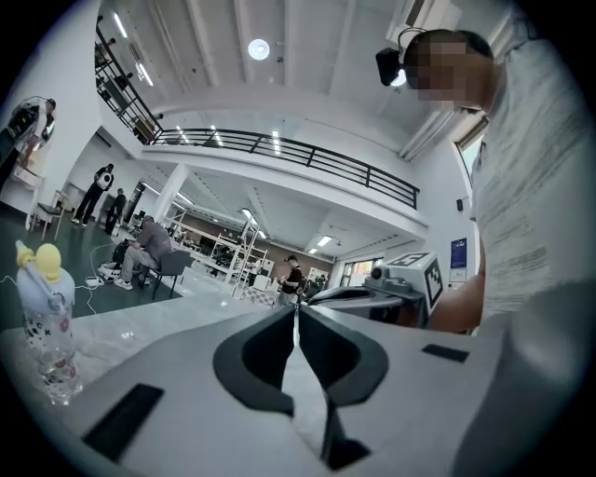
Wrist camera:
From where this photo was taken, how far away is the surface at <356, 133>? approximately 3.09 metres
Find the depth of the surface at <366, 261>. approximately 4.56 metres
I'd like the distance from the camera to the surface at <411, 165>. approximately 3.04 metres
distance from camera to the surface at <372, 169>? approximately 2.72 metres
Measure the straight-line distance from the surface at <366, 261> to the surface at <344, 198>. approximately 3.16 metres
